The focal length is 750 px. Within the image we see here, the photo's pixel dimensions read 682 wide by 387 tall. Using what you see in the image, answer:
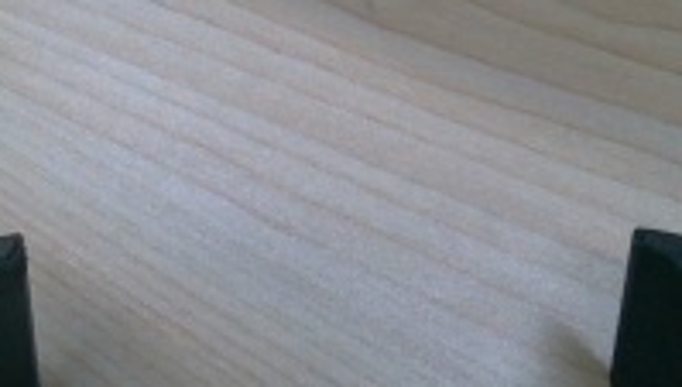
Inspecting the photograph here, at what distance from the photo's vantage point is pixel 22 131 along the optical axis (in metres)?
0.118

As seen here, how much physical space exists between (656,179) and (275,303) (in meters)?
0.064

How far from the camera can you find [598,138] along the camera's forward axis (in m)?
0.127

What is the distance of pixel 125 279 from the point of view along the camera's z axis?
106 millimetres

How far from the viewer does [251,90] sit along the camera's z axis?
0.126m

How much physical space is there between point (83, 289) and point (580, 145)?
3.22 inches

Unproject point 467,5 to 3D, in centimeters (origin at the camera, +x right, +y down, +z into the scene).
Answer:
(2.3, -3.4, 14.0)

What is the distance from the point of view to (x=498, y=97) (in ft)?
0.425

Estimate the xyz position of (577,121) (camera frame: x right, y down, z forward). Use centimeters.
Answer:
(3.9, -1.2, 12.8)

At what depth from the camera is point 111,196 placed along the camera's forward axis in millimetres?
113

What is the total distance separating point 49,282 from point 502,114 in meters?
0.077

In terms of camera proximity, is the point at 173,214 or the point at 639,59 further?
the point at 639,59

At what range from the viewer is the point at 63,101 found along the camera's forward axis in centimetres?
12.2

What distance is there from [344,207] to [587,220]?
37 mm

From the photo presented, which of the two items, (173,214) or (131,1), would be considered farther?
(131,1)

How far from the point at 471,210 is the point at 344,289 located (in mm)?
24

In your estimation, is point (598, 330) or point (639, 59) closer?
point (598, 330)

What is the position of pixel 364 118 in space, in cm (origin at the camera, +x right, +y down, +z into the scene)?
(0.4, -1.2, 12.5)

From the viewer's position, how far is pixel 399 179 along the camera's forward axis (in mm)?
119

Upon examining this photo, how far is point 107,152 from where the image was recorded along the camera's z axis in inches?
4.62
